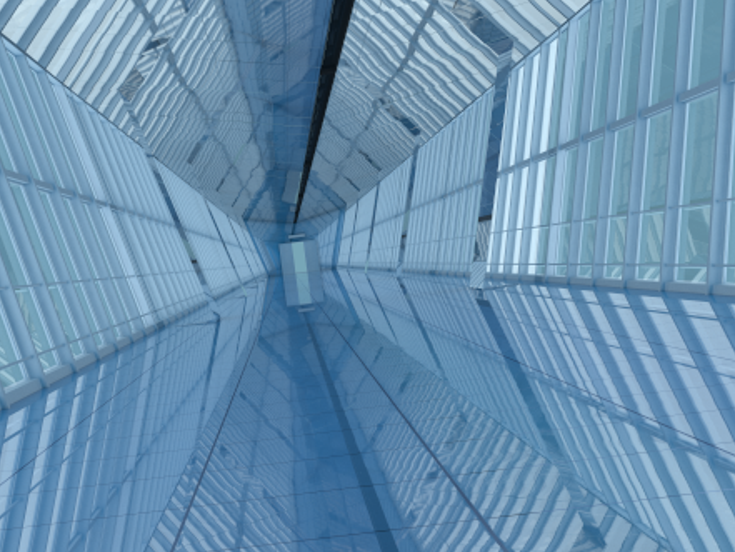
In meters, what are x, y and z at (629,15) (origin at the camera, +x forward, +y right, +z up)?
(36.71, 6.72, 6.47)

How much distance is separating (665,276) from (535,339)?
6073 millimetres

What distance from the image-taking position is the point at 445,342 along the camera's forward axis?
541 inches

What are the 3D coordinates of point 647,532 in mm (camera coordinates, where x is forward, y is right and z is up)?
(4596, 782, -677)

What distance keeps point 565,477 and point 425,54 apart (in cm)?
1886

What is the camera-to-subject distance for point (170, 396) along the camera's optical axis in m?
11.4

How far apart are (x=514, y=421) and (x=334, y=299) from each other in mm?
24067

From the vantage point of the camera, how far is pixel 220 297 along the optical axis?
4568 cm

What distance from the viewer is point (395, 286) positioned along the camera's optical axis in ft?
120

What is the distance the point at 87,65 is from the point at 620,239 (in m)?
15.6

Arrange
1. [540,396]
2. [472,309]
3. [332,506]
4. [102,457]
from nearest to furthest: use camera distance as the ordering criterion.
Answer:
[332,506], [102,457], [540,396], [472,309]

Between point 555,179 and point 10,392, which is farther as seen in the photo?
point 555,179

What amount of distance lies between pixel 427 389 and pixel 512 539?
16.0 feet

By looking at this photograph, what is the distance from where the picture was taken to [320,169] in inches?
1903

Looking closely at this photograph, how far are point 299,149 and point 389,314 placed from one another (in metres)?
17.2

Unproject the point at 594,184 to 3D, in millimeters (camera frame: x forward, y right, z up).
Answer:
(37220, 5652, 2337)

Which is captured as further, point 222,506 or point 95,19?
point 95,19

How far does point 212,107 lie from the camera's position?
2852cm

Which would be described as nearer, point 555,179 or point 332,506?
point 332,506

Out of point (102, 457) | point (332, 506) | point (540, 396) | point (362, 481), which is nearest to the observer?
point (332, 506)

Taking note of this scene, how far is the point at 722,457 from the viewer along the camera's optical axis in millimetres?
5755

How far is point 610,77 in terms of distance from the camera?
22.4 m

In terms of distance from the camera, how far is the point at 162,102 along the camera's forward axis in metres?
28.2
